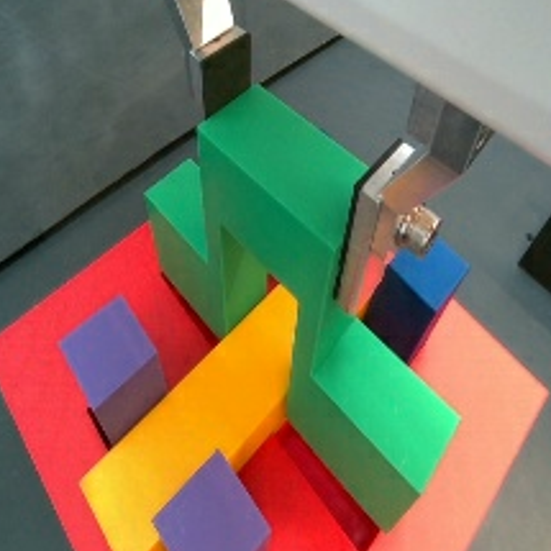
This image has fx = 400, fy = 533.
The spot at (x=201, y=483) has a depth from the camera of 5.5 in.
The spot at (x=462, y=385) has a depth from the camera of 9.1 in.
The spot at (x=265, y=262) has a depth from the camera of 6.0 in.
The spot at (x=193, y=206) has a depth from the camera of 8.3 in.
